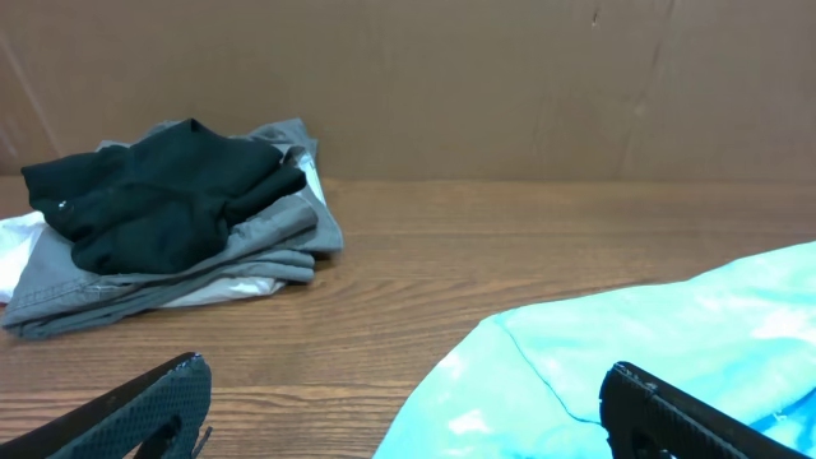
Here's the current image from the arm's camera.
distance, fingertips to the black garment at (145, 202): 14 in
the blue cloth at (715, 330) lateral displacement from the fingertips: 10 in right
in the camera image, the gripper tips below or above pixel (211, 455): above
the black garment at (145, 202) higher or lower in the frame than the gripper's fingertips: higher
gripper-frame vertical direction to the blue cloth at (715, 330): down
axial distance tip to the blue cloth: 8 in
